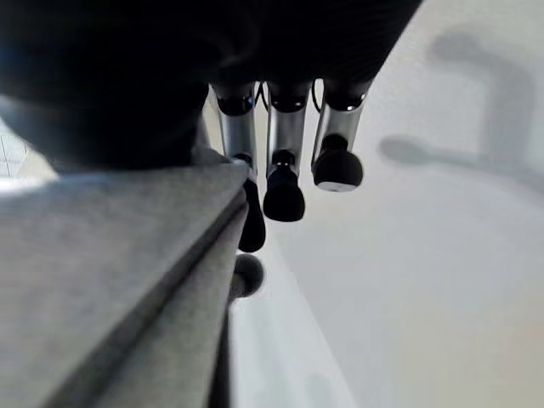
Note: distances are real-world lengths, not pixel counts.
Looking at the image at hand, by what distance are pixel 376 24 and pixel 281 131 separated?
0.233 feet

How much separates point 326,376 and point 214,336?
0.40 m

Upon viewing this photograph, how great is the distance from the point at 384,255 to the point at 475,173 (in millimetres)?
143

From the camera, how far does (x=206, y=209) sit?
0.07 meters

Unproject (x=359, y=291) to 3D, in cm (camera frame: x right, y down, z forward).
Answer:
(14.6, 10.7, 38.9)

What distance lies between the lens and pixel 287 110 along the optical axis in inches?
4.95

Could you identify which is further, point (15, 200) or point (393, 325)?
point (393, 325)

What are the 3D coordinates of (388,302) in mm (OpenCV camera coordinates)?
(173, 114, 361)

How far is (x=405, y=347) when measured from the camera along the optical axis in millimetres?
337

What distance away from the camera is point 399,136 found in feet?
1.23

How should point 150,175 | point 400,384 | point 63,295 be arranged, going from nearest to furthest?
point 63,295
point 150,175
point 400,384

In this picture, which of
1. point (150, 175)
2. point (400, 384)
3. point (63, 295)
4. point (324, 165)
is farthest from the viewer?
point (400, 384)

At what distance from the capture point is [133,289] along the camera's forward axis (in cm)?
5.0

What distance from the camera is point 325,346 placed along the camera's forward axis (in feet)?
1.32

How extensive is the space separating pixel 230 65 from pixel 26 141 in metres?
0.05

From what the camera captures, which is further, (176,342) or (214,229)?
(214,229)

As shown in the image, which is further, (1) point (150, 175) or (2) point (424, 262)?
(2) point (424, 262)

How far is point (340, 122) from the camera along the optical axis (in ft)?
0.39

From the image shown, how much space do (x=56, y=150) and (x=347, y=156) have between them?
0.351 feet

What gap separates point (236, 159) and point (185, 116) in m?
0.06

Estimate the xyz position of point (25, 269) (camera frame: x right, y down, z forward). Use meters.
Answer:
(-0.038, 0.008, 0.043)

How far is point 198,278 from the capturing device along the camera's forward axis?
6.5 cm

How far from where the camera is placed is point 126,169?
70 mm
